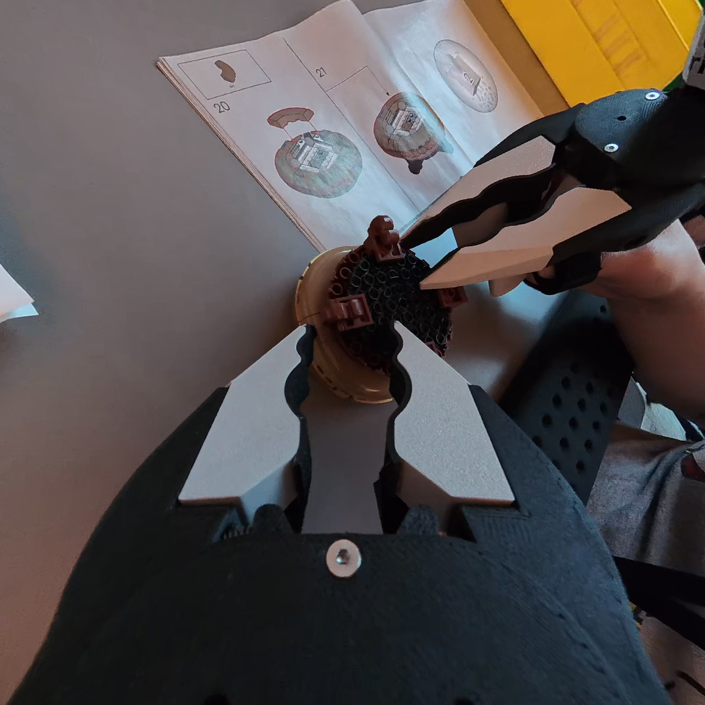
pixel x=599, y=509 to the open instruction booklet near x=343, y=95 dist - 16 inches
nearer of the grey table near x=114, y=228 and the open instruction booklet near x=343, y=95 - the grey table
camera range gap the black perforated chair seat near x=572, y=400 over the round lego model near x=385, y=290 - 3 inches
